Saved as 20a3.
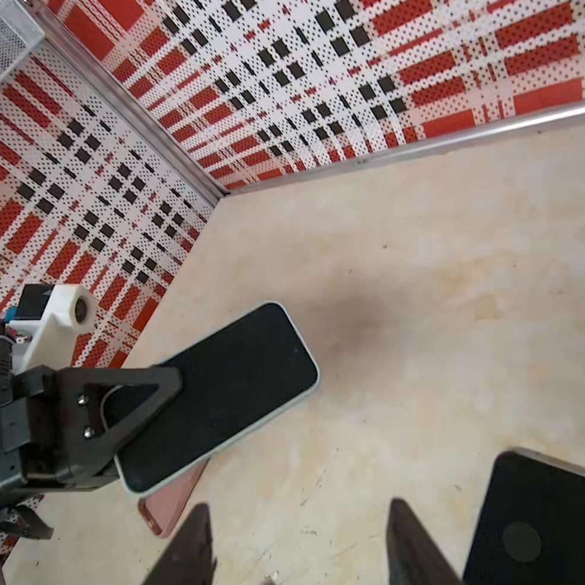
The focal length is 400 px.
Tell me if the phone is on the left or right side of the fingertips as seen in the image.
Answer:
right
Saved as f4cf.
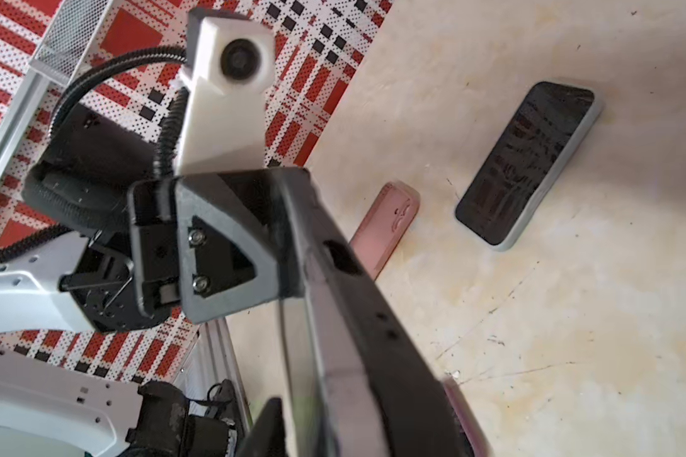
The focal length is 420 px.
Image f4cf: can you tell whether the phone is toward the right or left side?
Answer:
right
